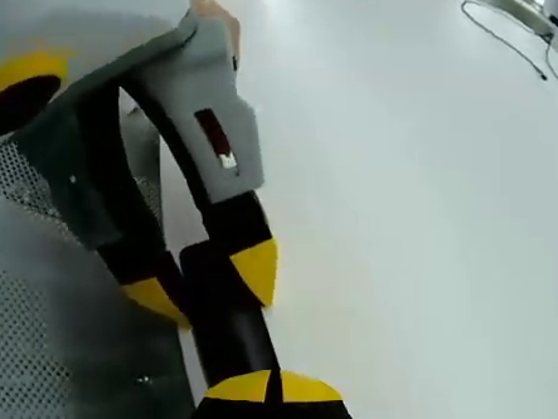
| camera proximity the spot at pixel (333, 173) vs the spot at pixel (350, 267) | the spot at pixel (350, 267) |
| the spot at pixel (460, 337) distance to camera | 120 mm |
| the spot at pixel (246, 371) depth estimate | 117 mm |
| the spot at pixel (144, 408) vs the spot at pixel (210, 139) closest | the spot at pixel (210, 139) |
